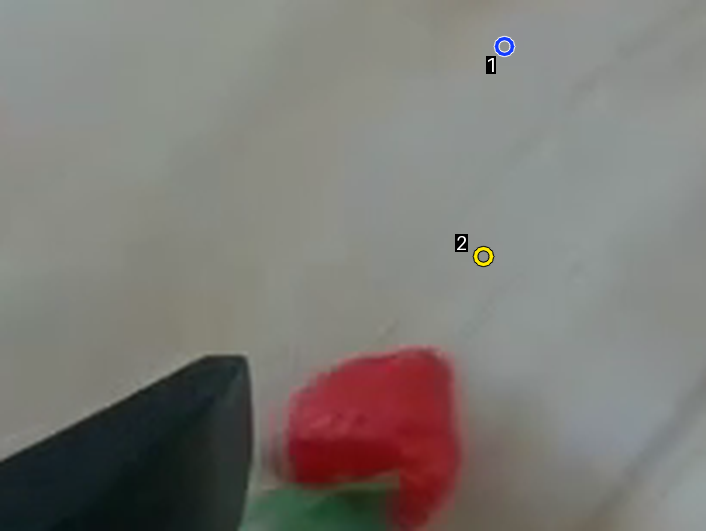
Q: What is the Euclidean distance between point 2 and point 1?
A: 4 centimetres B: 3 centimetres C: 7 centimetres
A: A
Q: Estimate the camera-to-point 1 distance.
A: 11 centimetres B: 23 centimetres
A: B
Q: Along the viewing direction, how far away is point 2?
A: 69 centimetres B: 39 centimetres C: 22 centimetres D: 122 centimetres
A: C
